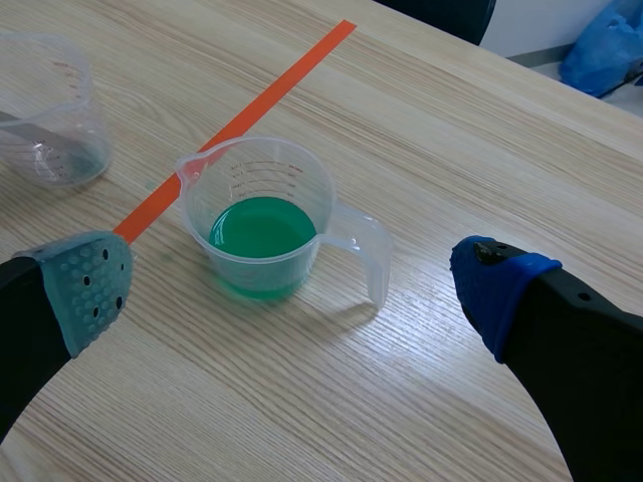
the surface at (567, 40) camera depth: 160 centimeters
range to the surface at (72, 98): 33 centimeters
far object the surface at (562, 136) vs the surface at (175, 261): The surface at (562, 136)
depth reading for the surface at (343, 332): 29 centimeters
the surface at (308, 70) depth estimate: 43 centimeters
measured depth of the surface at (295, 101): 40 centimeters
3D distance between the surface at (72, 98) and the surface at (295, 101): 20 centimeters
